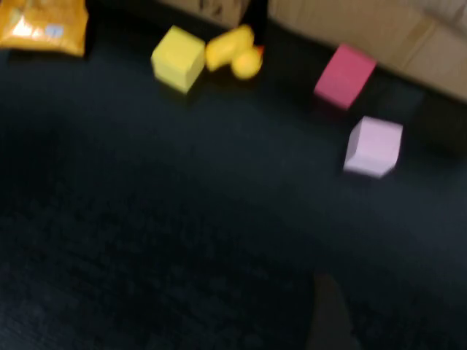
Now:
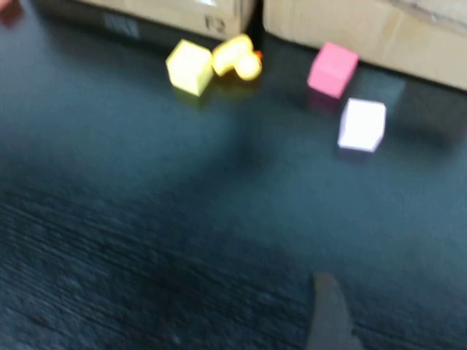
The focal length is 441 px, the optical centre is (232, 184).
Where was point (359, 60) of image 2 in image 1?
[376, 68]
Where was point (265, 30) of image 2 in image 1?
[270, 18]
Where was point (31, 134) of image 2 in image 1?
out of view
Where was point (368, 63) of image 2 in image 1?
[385, 70]
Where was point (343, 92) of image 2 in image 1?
[353, 103]
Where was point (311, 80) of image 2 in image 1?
[318, 87]
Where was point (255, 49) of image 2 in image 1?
[256, 44]
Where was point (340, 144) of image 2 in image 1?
[347, 166]
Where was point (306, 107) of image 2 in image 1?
[310, 117]
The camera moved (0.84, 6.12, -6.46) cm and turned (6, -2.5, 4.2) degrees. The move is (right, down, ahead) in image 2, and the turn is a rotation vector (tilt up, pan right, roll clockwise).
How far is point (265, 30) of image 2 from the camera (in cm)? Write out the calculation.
Same point in image 1: (270, 18)
Lens distortion: small
Without the rotation = (270, 18) rotated by (-6, 2.5, -4.2) degrees = (278, 65)
Shift in y = 65 − 30 = 35 px
Pixels from centre = 65 − 184 = -119 px
Depth = (focal length × move down − pixels from centre × move ahead) / shift = (441 × 6.12 − (-119) × (-6.46)) / 35 = (2698.92 − 768.74) / 35 = 1930.18 / 35 = 55.1 cm
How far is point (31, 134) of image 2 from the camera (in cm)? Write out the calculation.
Same point in image 1: out of view, so can't triangulate
Estimated depth ≈ 47.8 cm
